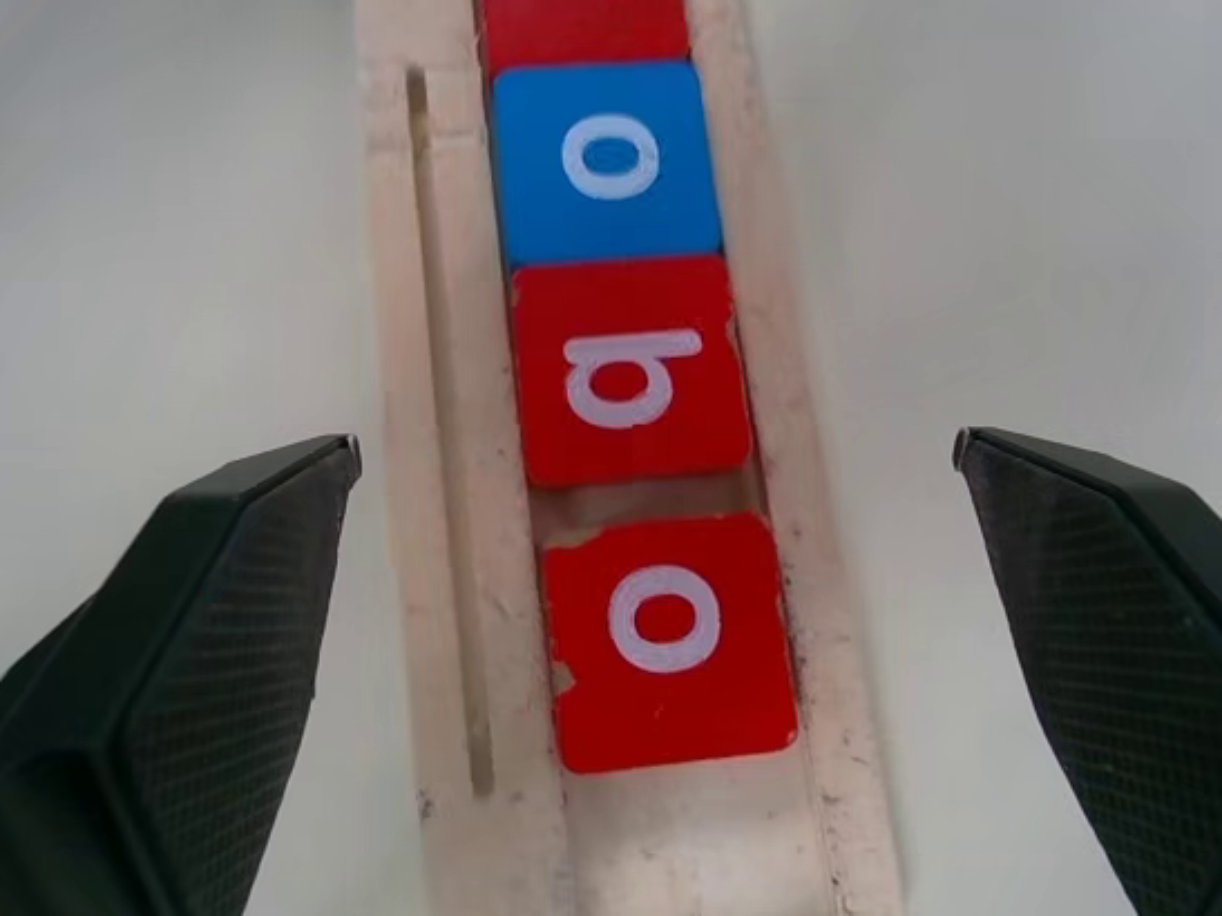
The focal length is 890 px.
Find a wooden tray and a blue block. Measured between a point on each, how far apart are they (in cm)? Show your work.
Wooden tray: at (753, 841), depth: about 11.5 cm
Blue block: at (599, 144), depth: about 13.3 cm
Offset in the image plane: about 9.8 cm
Depth offset = 13.3 - 11.5 = 1.8 cm
Distance = sqrt(offset in the image plane^2 + depth offset^2) = sqrt(9.8^2 + 1.8^2) = 10.0 cm
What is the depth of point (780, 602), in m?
0.118
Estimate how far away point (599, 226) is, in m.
0.129
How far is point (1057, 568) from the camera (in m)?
0.082
